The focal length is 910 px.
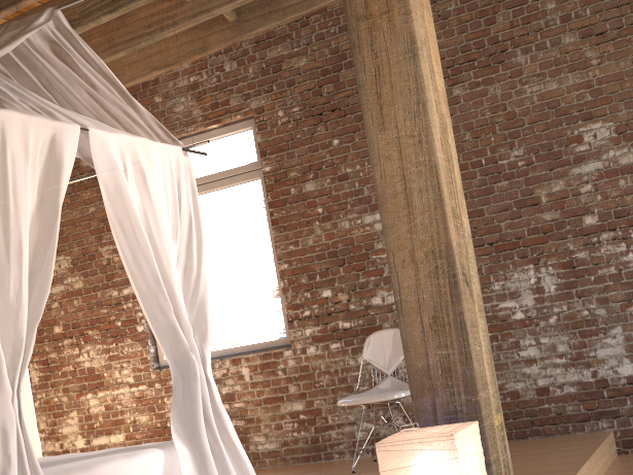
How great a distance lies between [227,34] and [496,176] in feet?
7.85

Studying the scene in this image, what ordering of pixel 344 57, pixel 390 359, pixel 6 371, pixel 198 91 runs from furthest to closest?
1. pixel 198 91
2. pixel 344 57
3. pixel 390 359
4. pixel 6 371

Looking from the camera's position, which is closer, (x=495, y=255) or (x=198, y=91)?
(x=495, y=255)

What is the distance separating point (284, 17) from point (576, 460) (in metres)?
3.84

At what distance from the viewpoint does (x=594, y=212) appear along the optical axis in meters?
5.89

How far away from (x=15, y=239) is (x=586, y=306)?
369 cm

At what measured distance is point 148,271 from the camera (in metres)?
4.63

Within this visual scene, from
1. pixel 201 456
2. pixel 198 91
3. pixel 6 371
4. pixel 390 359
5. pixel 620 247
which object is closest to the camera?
pixel 6 371

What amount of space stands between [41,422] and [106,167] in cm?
412

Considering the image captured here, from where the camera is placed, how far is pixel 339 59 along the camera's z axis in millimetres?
6722

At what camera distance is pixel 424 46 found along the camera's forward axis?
374 cm

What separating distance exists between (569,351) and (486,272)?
2.52 ft

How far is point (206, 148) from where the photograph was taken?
7312 millimetres

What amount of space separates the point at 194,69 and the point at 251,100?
0.59m

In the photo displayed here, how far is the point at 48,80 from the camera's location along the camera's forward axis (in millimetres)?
4859

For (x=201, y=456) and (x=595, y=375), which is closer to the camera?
(x=201, y=456)

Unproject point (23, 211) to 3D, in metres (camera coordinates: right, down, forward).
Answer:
(-1.24, -0.11, 3.88)

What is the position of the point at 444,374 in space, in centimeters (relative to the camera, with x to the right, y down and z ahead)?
(51, 54, 358)

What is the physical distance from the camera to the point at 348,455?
6.60 meters

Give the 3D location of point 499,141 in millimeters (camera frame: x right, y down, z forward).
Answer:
(1241, -647, 6179)

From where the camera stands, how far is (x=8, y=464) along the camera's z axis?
350 centimetres

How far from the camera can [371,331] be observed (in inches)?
258

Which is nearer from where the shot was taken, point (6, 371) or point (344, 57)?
point (6, 371)
